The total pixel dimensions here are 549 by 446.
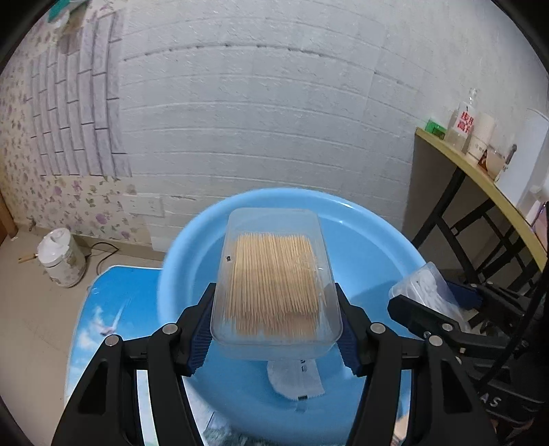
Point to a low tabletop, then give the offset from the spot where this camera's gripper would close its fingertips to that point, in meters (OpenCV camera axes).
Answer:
(113, 292), offset (-0.206, 0.042, 0.076)

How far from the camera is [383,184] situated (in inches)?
24.26

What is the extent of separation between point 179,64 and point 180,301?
1.801 ft

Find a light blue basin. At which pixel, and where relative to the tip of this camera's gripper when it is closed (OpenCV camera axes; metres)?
(360, 240), offset (0.110, -0.025, 0.121)

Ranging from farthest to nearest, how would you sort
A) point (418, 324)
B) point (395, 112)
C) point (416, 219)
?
1. point (416, 219)
2. point (395, 112)
3. point (418, 324)

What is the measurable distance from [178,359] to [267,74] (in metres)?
0.549

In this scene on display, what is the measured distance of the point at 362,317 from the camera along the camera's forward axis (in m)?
0.081

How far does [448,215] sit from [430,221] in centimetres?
7.2

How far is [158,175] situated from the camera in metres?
0.588

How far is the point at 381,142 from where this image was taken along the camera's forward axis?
51.9cm

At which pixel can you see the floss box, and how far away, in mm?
(425,292), 121 mm

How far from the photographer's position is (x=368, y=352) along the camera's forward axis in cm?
6.4

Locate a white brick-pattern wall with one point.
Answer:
(257, 120)

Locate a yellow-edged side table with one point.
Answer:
(480,172)

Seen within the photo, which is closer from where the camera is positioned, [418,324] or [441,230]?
[418,324]

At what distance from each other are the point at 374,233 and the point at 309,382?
188 mm

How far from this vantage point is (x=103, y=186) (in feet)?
1.961

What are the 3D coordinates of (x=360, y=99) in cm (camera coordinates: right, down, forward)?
(22.7, -34.7, 43.8)

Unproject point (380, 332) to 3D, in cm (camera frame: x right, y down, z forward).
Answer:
(4.2, 4.0, 6.9)

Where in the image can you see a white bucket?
[62,257]

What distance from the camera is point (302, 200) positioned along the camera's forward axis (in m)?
0.248

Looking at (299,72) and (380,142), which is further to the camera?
(380,142)

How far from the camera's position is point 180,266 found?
157 mm
